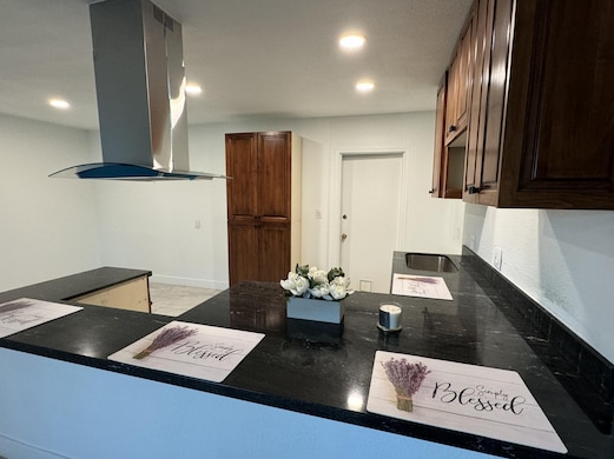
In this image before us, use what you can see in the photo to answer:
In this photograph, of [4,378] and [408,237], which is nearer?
[4,378]

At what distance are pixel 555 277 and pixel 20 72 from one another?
3714mm

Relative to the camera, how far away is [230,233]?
12.6 ft

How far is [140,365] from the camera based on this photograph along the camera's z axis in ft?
3.29

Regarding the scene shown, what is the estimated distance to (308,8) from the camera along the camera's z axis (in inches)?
59.4

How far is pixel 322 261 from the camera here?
406 centimetres

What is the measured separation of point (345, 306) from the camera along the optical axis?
1514 mm

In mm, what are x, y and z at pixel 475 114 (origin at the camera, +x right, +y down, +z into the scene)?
(683, -464, 1233)

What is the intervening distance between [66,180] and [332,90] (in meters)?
4.24

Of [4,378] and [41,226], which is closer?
[4,378]

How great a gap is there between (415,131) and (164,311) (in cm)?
365

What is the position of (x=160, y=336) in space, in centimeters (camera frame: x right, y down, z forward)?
(-57, 42, 119)

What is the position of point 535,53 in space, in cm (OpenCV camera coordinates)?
(59, -45, 79)

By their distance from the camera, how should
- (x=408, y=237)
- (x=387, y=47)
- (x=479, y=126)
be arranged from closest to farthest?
(x=479, y=126) < (x=387, y=47) < (x=408, y=237)

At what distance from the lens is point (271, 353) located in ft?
3.55

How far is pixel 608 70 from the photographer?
74 cm

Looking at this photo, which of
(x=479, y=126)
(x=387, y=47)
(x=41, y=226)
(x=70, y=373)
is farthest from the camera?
(x=41, y=226)

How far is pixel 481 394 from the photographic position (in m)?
0.84

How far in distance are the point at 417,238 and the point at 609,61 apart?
3039 mm

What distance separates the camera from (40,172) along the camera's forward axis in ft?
14.1

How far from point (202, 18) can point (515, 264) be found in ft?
6.78

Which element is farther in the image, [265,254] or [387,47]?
[265,254]

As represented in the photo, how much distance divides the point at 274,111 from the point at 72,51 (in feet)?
6.24
